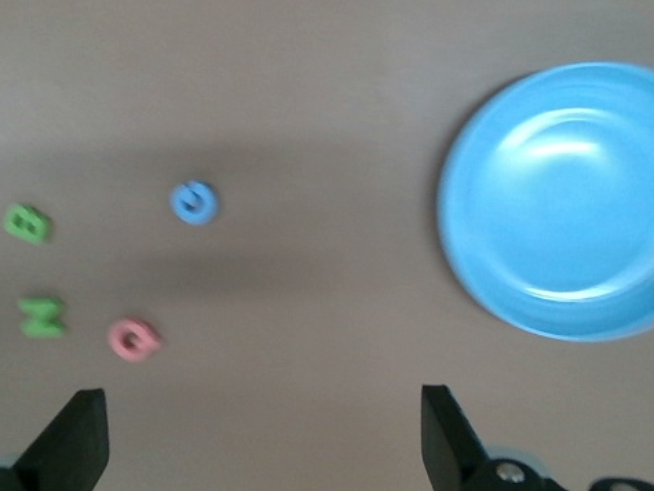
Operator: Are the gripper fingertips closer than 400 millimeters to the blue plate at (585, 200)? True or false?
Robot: true
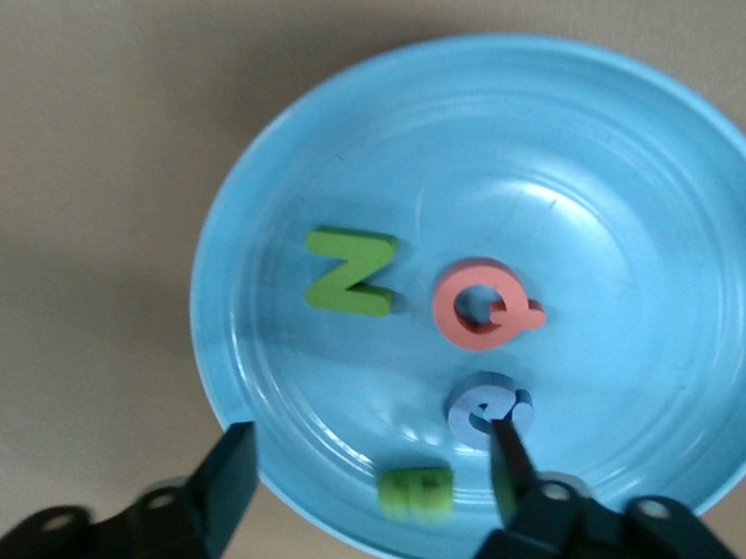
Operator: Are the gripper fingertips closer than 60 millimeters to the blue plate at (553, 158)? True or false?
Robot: false
